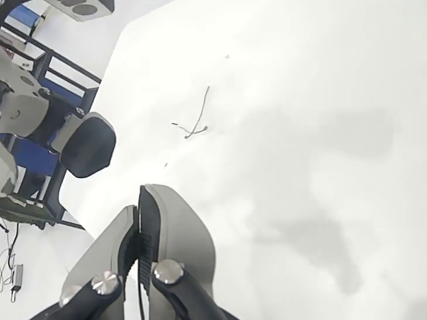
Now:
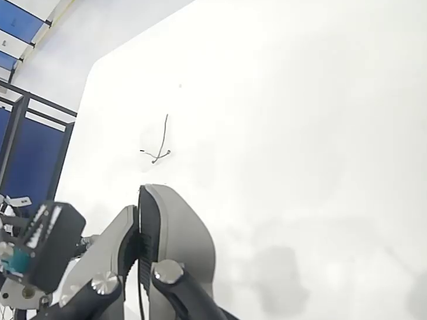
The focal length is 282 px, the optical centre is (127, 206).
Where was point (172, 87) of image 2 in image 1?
[218, 56]
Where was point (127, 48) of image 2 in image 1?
[167, 10]
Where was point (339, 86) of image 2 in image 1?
[423, 74]
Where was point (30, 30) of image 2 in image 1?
out of view
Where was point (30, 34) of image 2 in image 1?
out of view
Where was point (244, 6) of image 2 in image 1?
out of view
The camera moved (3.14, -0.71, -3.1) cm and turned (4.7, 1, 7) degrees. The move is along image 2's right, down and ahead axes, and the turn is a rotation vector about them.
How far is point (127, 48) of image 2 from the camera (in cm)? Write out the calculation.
Same point in image 1: (167, 10)
Lens distortion: too large to triangulate
Estimated depth ≈ 73.1 cm
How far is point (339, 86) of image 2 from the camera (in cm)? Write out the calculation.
Same point in image 1: (423, 74)
Lens distortion: too large to triangulate
Estimated depth ≈ 29.0 cm
